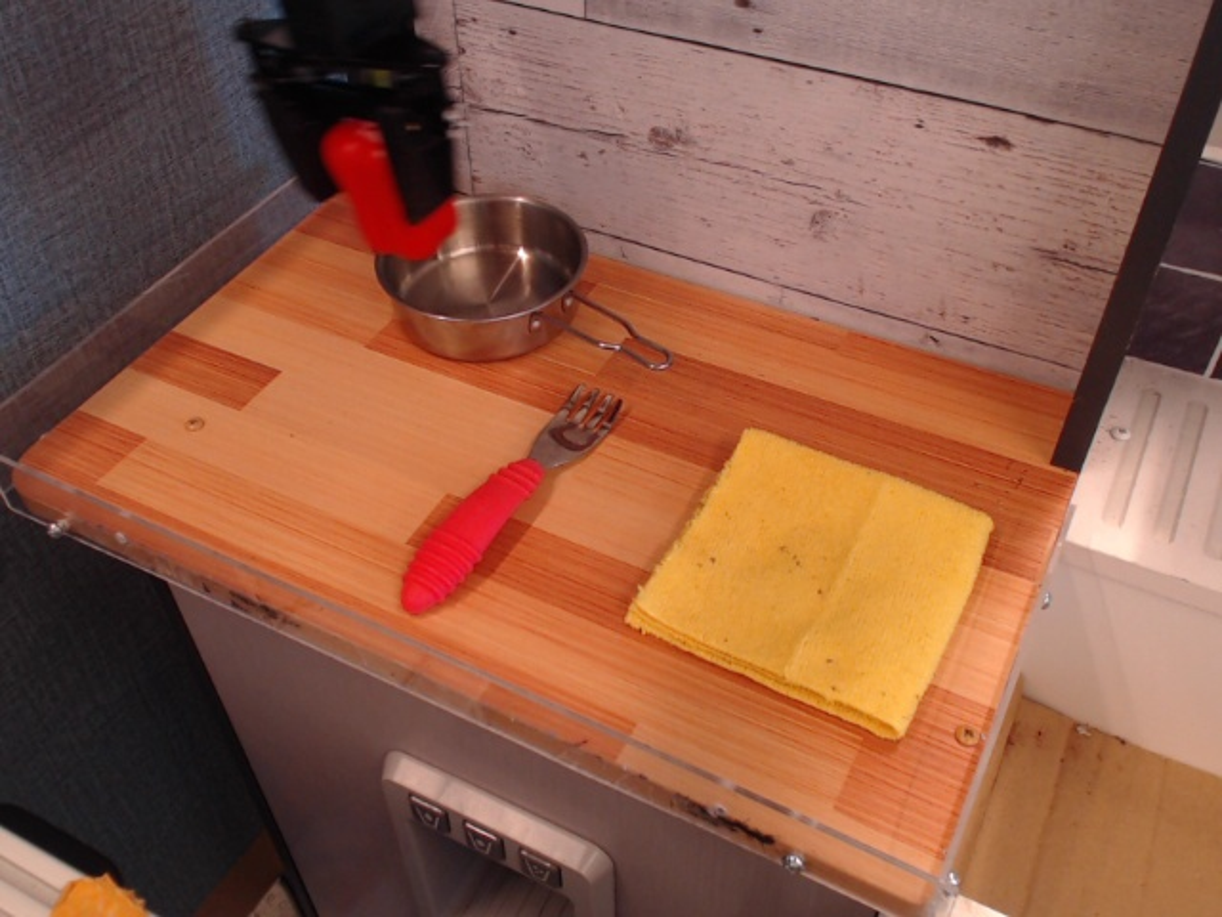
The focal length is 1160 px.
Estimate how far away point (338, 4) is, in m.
0.409
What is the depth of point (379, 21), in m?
0.427
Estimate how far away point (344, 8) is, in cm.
41.2
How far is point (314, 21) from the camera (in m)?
0.414
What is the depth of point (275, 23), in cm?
45.2
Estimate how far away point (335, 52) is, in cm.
41.8
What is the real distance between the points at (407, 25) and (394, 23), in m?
0.005
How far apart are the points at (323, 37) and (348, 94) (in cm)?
2.6
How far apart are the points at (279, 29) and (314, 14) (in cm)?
4.3
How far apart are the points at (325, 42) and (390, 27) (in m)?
0.028
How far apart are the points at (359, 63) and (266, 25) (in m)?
0.063
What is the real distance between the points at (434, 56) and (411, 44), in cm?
1.6
